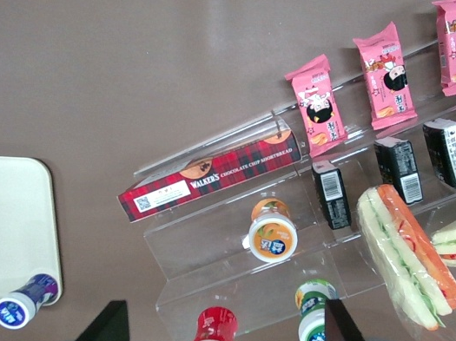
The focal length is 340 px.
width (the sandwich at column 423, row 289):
5.8 centimetres.
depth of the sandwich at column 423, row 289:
30.9 centimetres.
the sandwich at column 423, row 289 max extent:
13.5 centimetres.
